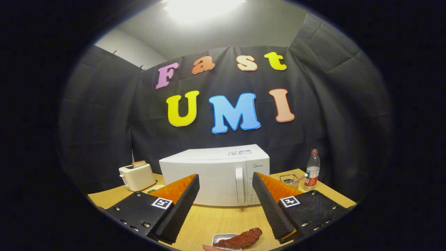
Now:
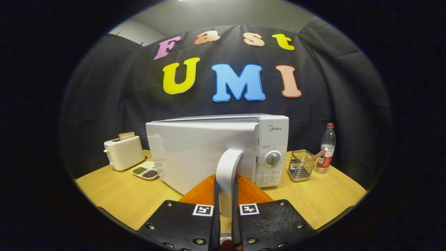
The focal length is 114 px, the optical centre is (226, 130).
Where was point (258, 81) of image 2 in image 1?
[253, 110]
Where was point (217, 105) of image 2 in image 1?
[217, 136]
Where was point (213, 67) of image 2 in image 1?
[210, 100]
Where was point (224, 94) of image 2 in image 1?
[222, 126]
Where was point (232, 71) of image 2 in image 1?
[228, 102]
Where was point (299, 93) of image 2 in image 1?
[292, 116]
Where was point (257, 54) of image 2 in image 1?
[250, 80]
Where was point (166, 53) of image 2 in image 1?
[167, 82]
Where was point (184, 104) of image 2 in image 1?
[188, 135]
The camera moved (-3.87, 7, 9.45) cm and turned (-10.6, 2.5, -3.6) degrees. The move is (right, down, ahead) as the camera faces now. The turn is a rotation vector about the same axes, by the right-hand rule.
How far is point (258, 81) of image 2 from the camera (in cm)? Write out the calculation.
Match in image 1: (253, 110)
Lens distortion: too large to triangulate
Estimated depth ≈ 66.5 cm
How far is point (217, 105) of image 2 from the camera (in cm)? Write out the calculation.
Match in image 1: (217, 136)
Lens distortion: small
Corrected for the turn = (217, 136) rotated by (10.6, -2.5, 3.6) degrees = (212, 114)
Parallax in y = 114 - 105 = 9 px, too small to triangulate
Estimated depth ≈ 69.4 cm
